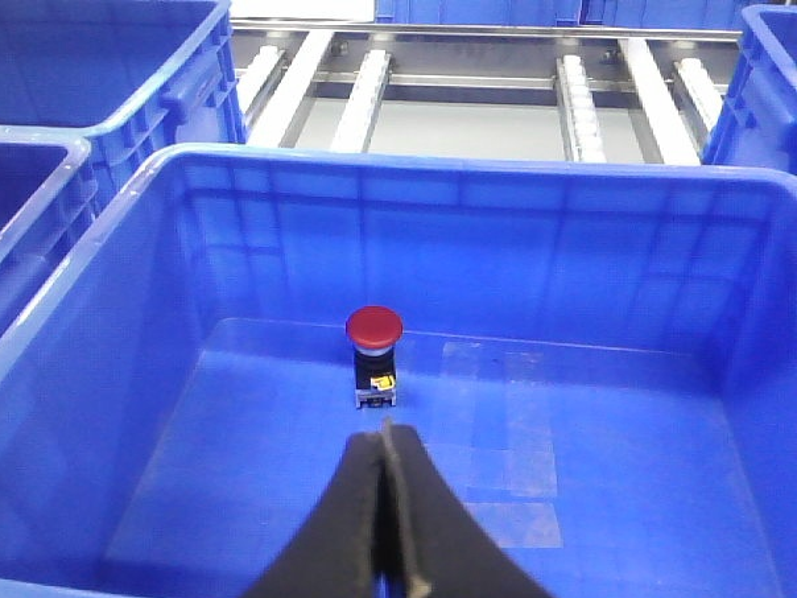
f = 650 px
<question>Please report the distance between the fingertips and the crate at column 595, row 353. In cm, please.</question>
<answer>43.5 centimeters</answer>
<question>Approach-axis distance from fingertips to the blue box at column 15, row 231, please. In cm, please.</question>
<answer>27.8 centimeters</answer>
<question>How far are the gripper fingertips from the red button at column 372, row 326 (cm)?</question>
<answer>32.6 centimeters</answer>
<question>Lateral shift needed to align the end effector with the blue box at column 15, row 231 (cm)?</question>
<answer>Left 21.5 centimeters</answer>
